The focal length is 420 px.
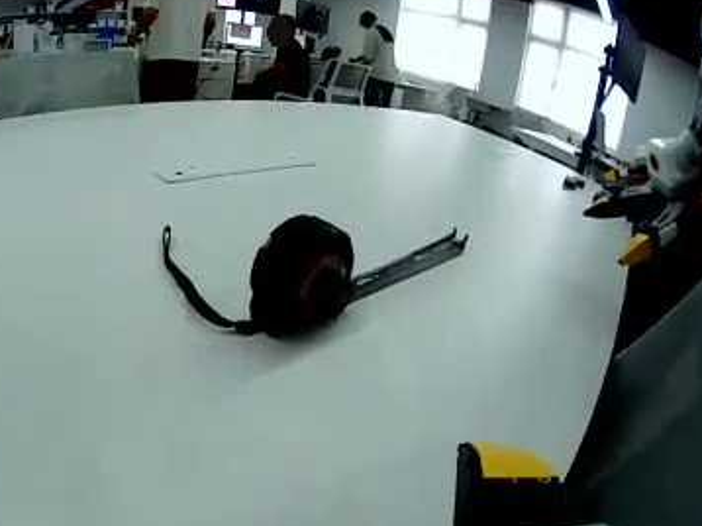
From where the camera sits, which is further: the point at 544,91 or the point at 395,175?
the point at 544,91

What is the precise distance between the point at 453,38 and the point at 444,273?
666.4 centimetres

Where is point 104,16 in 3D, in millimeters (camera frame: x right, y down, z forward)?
(-3399, -3776, 4599)

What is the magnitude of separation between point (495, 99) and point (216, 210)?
6.123m

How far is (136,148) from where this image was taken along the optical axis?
2.141ft

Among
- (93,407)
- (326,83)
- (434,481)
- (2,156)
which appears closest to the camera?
(93,407)

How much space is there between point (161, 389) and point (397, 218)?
435 mm

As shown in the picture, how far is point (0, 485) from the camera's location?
0.138m

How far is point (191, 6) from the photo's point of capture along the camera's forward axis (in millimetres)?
2458

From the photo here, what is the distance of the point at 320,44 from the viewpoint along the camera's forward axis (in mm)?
6267

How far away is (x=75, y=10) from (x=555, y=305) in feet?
22.747

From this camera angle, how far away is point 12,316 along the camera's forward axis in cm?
24.2

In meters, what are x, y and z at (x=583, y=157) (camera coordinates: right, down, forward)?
(1.718, -0.711, 2.582)

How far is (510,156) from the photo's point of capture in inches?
59.80

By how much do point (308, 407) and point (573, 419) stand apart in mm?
241

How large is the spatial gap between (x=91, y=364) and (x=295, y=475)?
157 mm

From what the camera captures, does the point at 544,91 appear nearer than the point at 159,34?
No

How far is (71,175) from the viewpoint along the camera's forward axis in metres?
0.495

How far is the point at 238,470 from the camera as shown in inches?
8.23

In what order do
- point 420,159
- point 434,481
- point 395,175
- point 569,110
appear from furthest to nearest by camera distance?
point 569,110, point 420,159, point 395,175, point 434,481

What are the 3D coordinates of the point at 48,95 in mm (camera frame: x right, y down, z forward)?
(-757, -453, 803)

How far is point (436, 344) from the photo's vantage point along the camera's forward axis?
0.363 m

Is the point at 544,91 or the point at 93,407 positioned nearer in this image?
the point at 93,407
